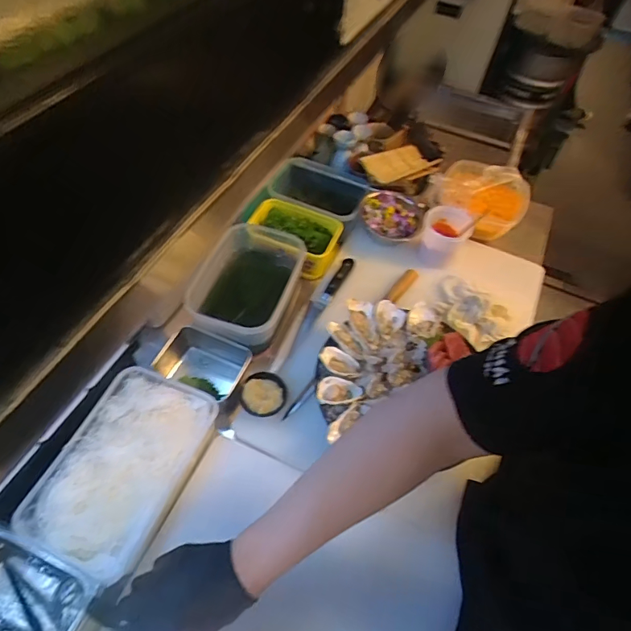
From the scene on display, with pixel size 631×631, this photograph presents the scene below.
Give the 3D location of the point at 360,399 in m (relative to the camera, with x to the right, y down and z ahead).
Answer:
(0.066, 0.123, 0.657)

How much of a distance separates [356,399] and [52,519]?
0.41 m

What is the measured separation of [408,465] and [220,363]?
0.44 meters

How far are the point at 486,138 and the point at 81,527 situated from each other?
1.41m

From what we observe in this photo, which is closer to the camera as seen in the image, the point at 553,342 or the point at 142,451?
the point at 553,342

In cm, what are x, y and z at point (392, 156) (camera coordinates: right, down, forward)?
(16.5, -34.2, 97.0)

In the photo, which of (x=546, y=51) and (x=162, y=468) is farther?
(x=546, y=51)

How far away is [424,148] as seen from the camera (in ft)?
3.34

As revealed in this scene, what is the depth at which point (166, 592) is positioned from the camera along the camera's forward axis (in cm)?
49.4

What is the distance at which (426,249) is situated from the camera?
0.89 metres

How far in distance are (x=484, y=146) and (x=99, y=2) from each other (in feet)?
4.51

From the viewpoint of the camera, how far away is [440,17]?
1.22 m

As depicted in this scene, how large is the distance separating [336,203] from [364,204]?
10.9 cm

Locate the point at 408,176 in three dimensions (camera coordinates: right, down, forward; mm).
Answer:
(196, -292, 948)

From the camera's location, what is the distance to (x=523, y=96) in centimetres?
172.8

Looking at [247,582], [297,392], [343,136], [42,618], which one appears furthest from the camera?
[343,136]

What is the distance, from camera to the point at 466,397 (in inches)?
17.00

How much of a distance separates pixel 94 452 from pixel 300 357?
350 millimetres

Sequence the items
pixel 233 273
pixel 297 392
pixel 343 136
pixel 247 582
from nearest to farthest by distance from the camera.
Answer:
pixel 247 582, pixel 297 392, pixel 233 273, pixel 343 136

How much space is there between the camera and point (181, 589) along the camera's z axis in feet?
1.64

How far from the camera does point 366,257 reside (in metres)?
0.89

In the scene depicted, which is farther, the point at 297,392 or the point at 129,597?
the point at 297,392

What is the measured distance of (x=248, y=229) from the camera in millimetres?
832
